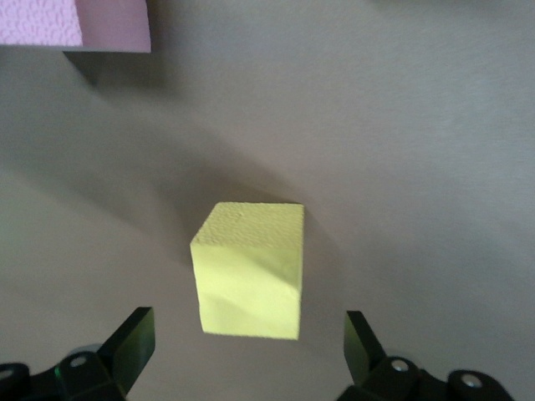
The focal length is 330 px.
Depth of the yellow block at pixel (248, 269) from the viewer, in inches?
It's about 6.9 inches away.
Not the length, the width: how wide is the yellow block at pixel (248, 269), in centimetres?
Approximately 5.9 centimetres.
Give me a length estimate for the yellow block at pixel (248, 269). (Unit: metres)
Maybe 0.083 metres.
